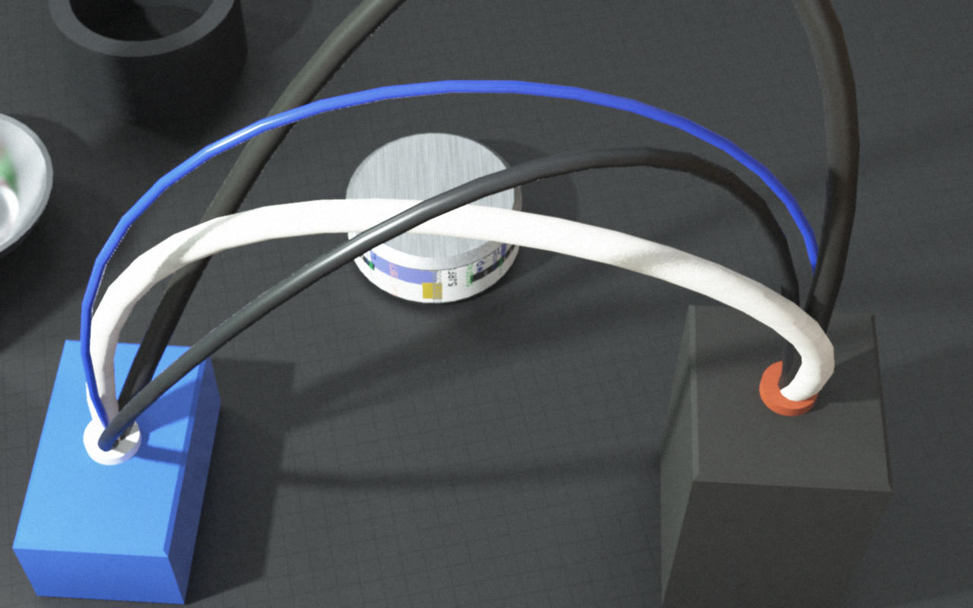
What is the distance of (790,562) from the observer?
0.621m

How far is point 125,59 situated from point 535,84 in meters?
0.360

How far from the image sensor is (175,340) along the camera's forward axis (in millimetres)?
741

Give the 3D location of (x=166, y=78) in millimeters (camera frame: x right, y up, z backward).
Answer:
(-163, 115, -798)

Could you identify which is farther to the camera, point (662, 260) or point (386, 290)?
point (386, 290)

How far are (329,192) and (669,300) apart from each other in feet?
0.593

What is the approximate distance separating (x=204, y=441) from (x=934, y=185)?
39.1 centimetres

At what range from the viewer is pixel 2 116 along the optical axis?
78.1 cm

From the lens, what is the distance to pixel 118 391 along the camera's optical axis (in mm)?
667

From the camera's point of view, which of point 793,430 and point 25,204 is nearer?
point 793,430

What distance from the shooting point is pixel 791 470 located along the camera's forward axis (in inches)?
22.56

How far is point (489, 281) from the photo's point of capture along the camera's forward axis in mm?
752

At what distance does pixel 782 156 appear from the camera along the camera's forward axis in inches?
31.98

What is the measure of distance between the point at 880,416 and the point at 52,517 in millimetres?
329

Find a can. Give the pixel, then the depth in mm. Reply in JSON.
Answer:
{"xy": [432, 255], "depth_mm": 728}

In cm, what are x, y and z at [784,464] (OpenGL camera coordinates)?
(11.0, -5.9, -57.4)

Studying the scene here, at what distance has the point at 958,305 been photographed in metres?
0.758

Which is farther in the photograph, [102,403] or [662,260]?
[102,403]
